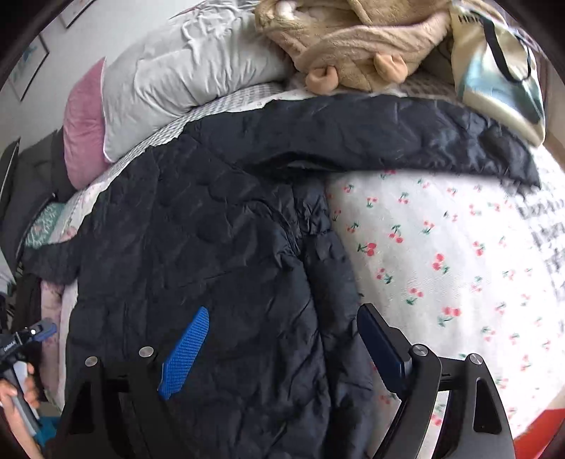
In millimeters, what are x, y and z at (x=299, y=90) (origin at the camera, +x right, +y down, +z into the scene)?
(40, -375, 432)

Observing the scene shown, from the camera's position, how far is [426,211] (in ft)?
0.629

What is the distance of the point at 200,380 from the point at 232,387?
1.38 inches

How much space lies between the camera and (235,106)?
0.508 metres

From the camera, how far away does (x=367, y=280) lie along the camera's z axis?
18.1 cm

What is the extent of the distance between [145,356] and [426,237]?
22.9cm

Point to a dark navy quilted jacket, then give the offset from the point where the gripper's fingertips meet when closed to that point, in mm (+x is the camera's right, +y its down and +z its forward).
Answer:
[211,247], offset (-87, -35, 123)

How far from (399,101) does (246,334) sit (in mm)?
372

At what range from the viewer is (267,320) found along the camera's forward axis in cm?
18.7

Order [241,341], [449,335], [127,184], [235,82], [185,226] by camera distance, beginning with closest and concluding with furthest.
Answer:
[449,335] → [241,341] → [185,226] → [127,184] → [235,82]

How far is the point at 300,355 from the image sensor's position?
162 millimetres

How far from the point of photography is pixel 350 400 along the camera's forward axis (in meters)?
0.131

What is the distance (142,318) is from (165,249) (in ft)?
0.335

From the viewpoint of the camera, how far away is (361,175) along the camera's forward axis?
0.237 meters

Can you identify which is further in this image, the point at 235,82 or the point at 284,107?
the point at 235,82

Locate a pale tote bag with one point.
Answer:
[494,71]

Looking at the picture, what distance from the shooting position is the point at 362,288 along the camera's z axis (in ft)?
0.589

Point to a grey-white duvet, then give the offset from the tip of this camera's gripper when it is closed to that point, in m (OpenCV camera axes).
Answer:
(184,77), offset (-0.333, -0.597, 0.383)

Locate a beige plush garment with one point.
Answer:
(353, 38)

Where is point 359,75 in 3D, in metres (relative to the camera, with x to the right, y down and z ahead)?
(0.156, -0.350, 0.328)

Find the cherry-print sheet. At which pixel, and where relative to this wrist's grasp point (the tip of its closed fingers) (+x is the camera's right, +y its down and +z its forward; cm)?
[459, 265], offset (16.3, -1.8, 2.6)

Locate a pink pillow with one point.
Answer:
(82,123)

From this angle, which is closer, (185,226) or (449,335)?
(449,335)
